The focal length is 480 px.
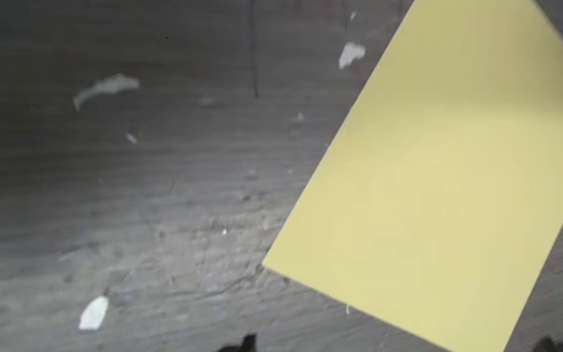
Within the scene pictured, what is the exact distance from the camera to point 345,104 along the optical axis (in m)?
0.172

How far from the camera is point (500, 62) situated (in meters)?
0.195

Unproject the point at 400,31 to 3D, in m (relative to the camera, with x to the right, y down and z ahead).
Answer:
(0.045, -0.051, 0.172)

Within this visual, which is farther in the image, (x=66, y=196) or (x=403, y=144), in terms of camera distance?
(x=403, y=144)

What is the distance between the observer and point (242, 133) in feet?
0.529

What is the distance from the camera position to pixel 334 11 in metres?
0.161

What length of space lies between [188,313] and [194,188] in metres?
0.039

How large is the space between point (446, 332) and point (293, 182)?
0.355 feet

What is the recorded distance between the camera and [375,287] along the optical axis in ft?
0.653

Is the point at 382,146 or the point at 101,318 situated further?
the point at 382,146

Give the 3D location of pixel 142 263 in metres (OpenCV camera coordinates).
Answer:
(-0.039, 0.023, 0.161)

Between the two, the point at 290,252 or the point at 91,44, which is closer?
the point at 91,44

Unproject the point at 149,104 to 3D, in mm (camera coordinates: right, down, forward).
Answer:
(-37, -21, 149)

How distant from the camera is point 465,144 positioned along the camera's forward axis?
7.82 inches

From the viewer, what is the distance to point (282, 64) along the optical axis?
159mm

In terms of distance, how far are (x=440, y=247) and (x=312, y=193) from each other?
7.0cm

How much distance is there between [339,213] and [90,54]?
9.5 centimetres

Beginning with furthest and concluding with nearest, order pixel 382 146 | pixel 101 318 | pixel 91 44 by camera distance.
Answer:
pixel 382 146, pixel 101 318, pixel 91 44

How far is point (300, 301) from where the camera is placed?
0.613 feet

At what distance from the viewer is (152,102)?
0.488 feet

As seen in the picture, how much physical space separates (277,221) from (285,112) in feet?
0.117

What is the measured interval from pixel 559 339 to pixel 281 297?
7.07 inches

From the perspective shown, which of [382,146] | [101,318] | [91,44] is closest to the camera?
[91,44]
